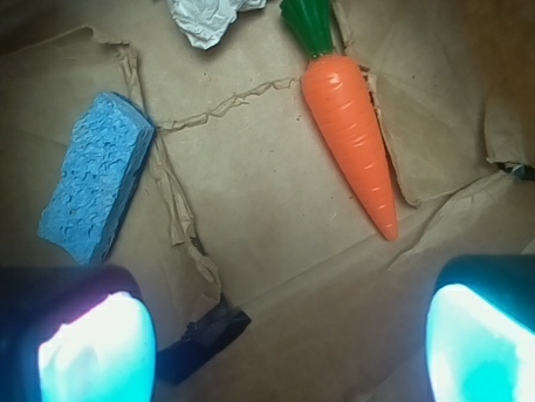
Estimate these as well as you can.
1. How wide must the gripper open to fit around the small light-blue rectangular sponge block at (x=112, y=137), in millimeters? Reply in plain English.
The true width of the small light-blue rectangular sponge block at (x=112, y=137) is 31 millimeters.
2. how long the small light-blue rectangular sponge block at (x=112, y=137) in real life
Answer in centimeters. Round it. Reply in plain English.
End to end, the small light-blue rectangular sponge block at (x=112, y=137) spans about 7 centimeters.
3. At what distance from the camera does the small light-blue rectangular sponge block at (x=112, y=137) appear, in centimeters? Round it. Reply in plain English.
Along the camera's viewing axis, the small light-blue rectangular sponge block at (x=112, y=137) is 16 centimeters out.
